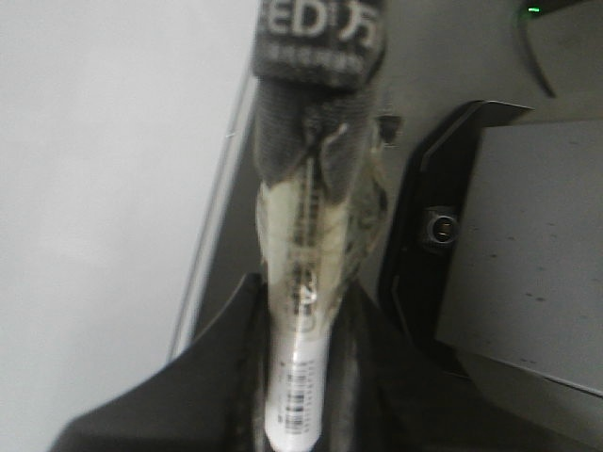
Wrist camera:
In this photo, does the point at (191, 88) lie less than 24 cm from the point the shot was taken from? True or false?
False.
In this photo, does the point at (426, 140) lie less than 200 cm from the point the shot was taken from? True or false?
True.
In this photo, does the point at (502, 137) lie less than 55 cm from the point the shot was taken from? True or false?
False.
In this photo, does the point at (355, 414) lie less than 4 cm from the point the shot was taken from? True or false?
False.
In this photo, does the point at (5, 222) lie less than 54 cm from the point the shot was taken from? True or false?
True.
In this photo, does the point at (499, 81) lie less than 40 cm from the point the shot was taken from? True or false?
False.
